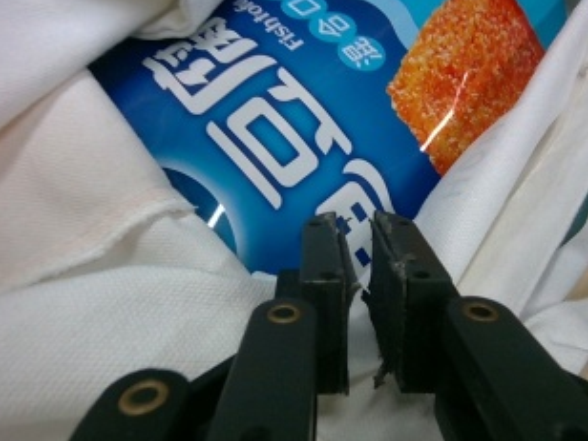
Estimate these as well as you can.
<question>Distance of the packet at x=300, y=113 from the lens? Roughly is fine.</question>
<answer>Looks like 14 cm.</answer>
